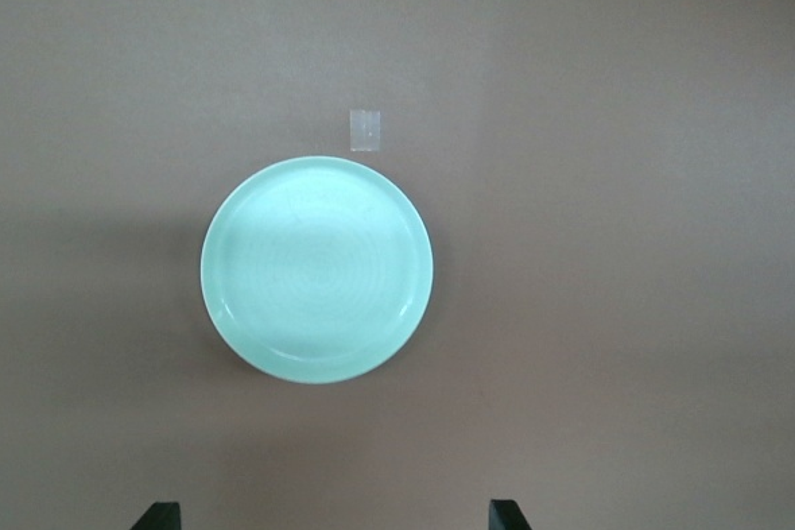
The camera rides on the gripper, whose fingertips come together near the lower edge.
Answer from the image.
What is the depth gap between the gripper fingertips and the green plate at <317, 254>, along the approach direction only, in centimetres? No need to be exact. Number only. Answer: 27
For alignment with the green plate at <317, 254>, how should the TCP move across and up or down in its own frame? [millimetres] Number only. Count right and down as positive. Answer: -32, -88
